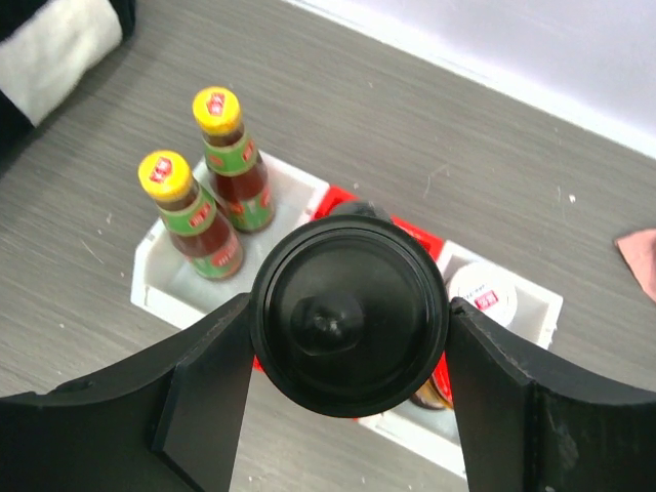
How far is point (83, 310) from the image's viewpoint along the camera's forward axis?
0.459m

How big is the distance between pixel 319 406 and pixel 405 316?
37 mm

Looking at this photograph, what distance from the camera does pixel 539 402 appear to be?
2.68 inches

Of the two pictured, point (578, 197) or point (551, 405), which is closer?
point (551, 405)

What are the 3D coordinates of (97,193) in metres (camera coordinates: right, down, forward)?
(-0.252, -0.058, 0.503)

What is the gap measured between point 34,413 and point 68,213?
51.2 cm

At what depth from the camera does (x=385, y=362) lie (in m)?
0.129

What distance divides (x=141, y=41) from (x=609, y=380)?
639mm

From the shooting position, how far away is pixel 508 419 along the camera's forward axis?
0.270ft

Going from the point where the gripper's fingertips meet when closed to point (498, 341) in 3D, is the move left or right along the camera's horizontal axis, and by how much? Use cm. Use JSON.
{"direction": "right", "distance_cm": 3.2}

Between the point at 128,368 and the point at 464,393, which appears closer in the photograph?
the point at 128,368

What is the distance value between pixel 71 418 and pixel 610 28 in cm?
58.1

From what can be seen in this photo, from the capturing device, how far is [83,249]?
0.480 m

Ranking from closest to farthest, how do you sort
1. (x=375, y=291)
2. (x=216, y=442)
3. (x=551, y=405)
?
(x=551, y=405) < (x=216, y=442) < (x=375, y=291)

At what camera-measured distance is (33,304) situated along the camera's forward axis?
45.9 centimetres

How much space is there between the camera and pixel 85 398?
0.065 m

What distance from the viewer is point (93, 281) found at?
0.469 m

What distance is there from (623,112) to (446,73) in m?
0.227

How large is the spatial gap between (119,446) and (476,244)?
0.472 meters

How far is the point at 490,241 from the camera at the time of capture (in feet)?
1.620

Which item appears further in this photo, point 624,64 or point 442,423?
point 624,64

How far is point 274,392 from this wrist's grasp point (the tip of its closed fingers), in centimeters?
31.7

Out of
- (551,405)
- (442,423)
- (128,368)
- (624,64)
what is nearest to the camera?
(551,405)

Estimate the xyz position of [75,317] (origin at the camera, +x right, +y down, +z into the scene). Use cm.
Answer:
(-25.2, 7.1, 45.7)

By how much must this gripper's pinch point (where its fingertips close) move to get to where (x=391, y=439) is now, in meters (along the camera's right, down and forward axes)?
(0.051, 0.155, 0.246)

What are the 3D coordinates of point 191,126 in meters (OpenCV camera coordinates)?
(-0.160, -0.141, 0.535)

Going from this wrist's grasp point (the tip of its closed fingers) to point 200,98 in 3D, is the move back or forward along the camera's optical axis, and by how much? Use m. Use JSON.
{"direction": "forward", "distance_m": 0.170}
